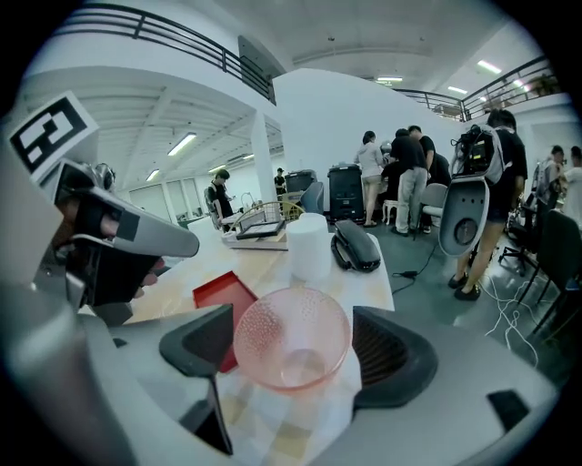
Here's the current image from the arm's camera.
### what depth is the tray at pixel [227, 296] at
A rough figure will do. Tell me briefly.
Approximately 240 millimeters.

### Tell me the distance from the viewpoint to the spot at [281, 274]. A rough figure will do. Tell me briefly.
292 millimeters, roughly.

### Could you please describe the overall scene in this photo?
A gripper with dark pads is positioned around a translucent pink cup above a table with a light-coloured checked surface. A red tray-like item, a white cylindrical object and a dark case-like object are also on the table. Behind it is a large white indoor space with railings above, where several people are standing and one appears to be seated.

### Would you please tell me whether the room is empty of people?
No, several people are there.

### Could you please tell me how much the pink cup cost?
Sorry, the photo doesn't show what the cup cost, so I can't tell.

